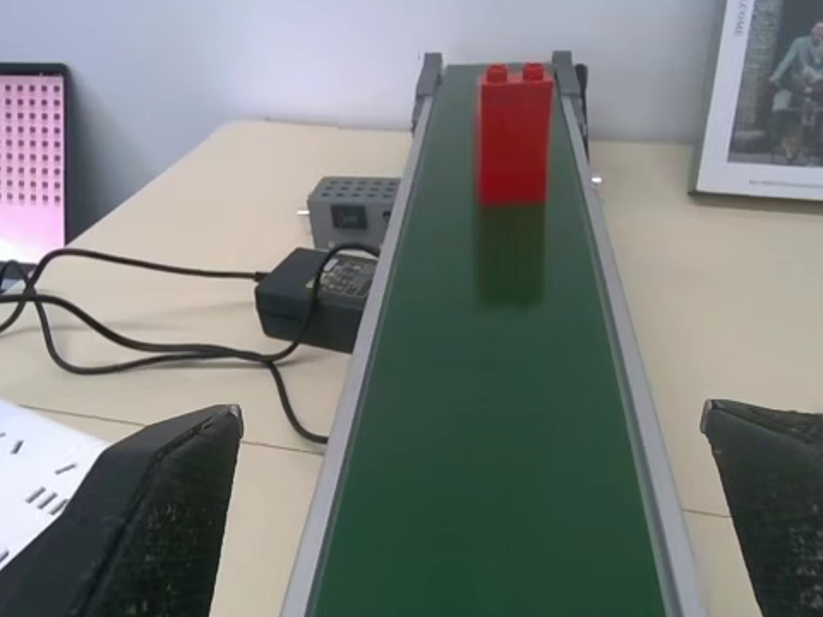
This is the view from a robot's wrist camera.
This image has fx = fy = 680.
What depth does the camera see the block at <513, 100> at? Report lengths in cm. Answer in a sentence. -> The block at <513, 100> is at a depth of 31.1 cm.
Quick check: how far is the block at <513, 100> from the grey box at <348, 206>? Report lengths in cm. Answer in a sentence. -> Between the block at <513, 100> and the grey box at <348, 206>, the distance is 16.5 cm.
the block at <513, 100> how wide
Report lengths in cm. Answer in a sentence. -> The estimated width of the block at <513, 100> is 3.5 cm.
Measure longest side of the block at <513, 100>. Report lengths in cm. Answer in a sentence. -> Along its longest axis, the block at <513, 100> measures 6.1 cm.
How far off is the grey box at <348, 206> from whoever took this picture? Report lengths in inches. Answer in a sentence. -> The grey box at <348, 206> sits 17.6 in from the camera.
